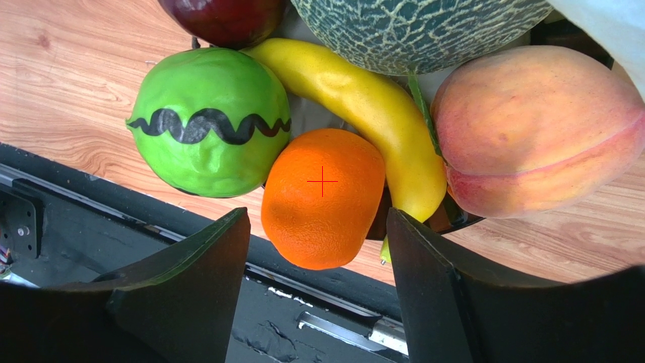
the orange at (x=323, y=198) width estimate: 5.4 centimeters
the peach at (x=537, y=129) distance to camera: 11.2 centimeters
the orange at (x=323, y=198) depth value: 14.2 centimeters
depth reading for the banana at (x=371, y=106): 17.0 centimeters
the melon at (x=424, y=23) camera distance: 10.2 centimeters
